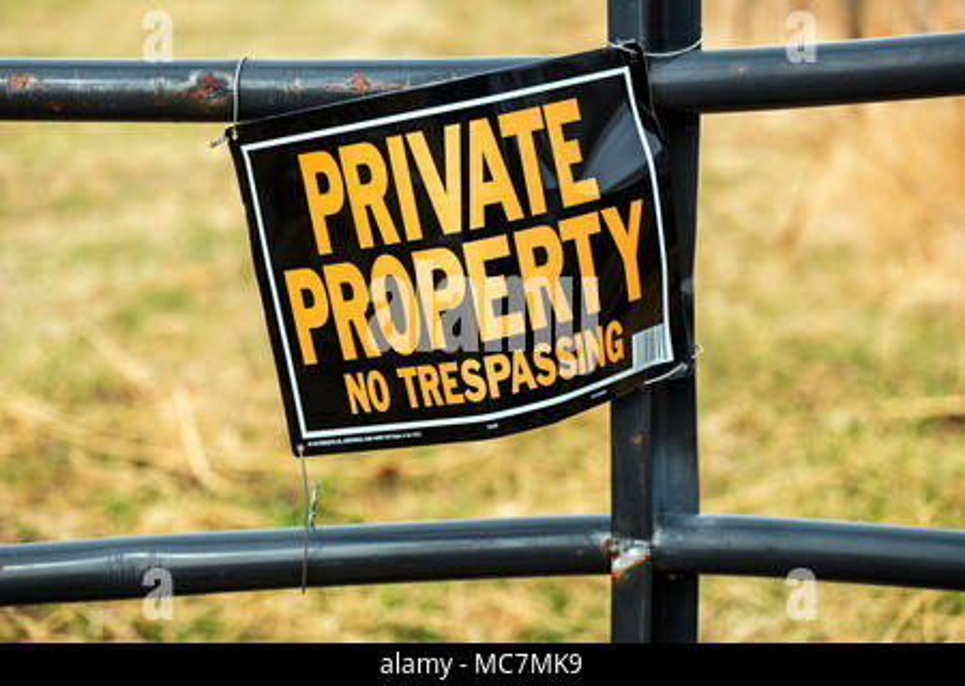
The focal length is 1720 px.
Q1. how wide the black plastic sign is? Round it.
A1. 47 cm

